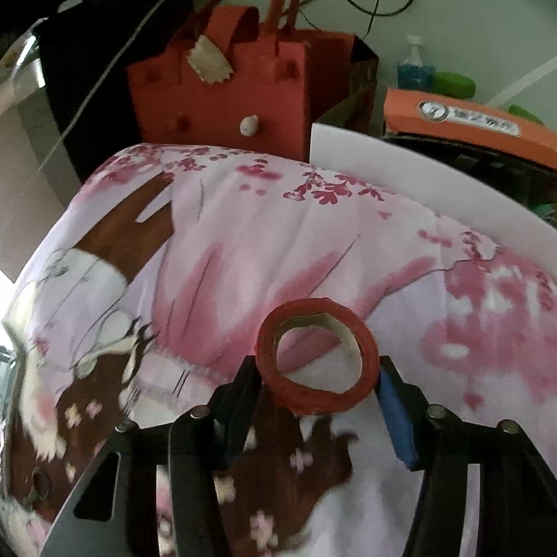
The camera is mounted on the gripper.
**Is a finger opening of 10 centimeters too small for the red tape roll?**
nope

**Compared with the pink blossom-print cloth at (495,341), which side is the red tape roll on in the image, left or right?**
left

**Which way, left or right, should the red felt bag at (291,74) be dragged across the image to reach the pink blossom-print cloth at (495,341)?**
right

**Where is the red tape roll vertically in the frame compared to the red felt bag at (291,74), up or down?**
down

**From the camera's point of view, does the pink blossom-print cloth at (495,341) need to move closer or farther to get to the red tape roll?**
closer

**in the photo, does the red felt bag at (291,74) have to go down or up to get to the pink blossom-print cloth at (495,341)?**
down

